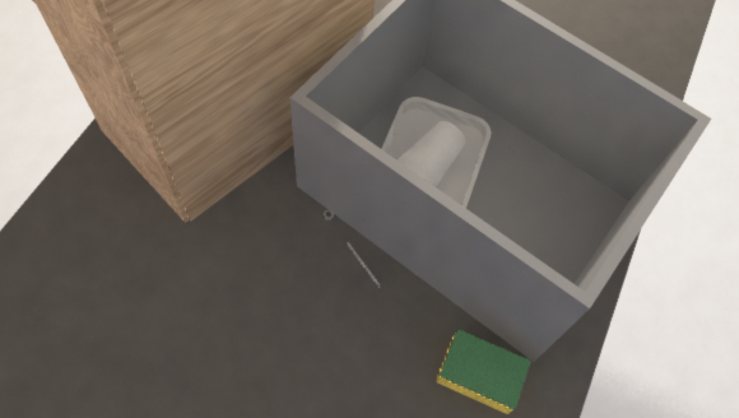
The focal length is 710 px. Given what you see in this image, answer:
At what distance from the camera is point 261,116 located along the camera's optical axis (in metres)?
0.911

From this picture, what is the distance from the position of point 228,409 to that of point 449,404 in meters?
0.269

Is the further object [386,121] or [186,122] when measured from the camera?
[386,121]

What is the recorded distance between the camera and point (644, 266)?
197.9 centimetres

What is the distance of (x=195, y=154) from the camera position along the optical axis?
86.1 cm

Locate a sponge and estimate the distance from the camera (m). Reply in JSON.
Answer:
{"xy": [483, 371], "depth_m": 0.867}

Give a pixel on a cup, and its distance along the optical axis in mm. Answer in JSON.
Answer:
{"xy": [435, 152], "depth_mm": 962}

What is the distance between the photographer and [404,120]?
3.473 feet

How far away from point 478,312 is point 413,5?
1.343 ft

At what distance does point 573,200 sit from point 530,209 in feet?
0.221

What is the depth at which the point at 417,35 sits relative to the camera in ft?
3.281

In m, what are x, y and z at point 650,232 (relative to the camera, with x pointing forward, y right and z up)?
(2.027, 0.811, -0.068)

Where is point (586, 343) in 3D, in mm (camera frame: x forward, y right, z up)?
(929, 285, -176)

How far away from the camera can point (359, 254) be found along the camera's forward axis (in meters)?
0.967

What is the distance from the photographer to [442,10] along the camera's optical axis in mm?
980

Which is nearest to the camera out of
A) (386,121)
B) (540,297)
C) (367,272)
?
(540,297)

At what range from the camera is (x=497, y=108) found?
3.491 ft

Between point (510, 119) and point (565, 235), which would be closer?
point (565, 235)

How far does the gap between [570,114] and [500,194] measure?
0.491 ft
